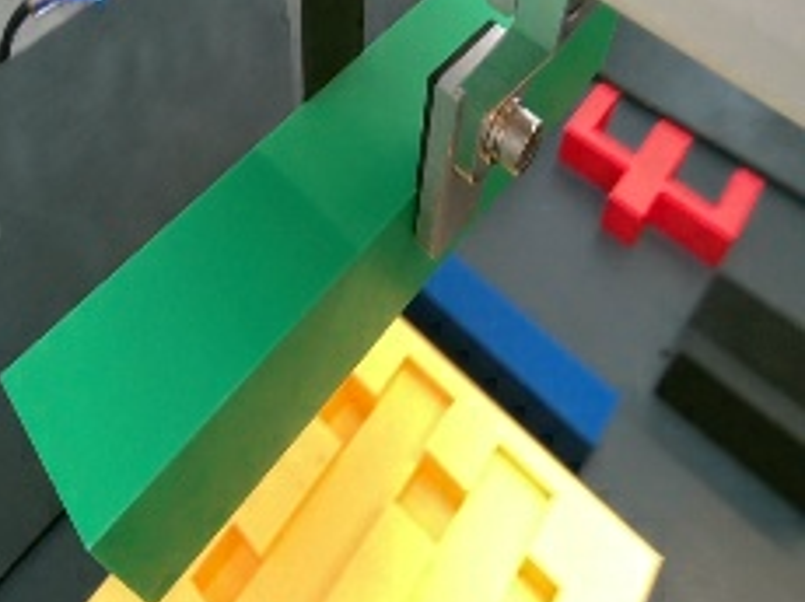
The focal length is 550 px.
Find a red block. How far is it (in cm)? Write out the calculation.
Pixel: (642, 187)
Edge pixels: (620, 235), (684, 130)
Size in pixels = sqrt((684 - 620)^2 + (235 - 130)^2) = 123 px
Real size ≈ 10.6 cm
Distance = focal length * real size / size in pixels = 550 * 10.6 / 123 = 47.4 cm
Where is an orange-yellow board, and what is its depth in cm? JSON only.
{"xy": [414, 551], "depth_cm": 31.2}
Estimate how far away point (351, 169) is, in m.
0.148
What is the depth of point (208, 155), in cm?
43.3
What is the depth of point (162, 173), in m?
0.413
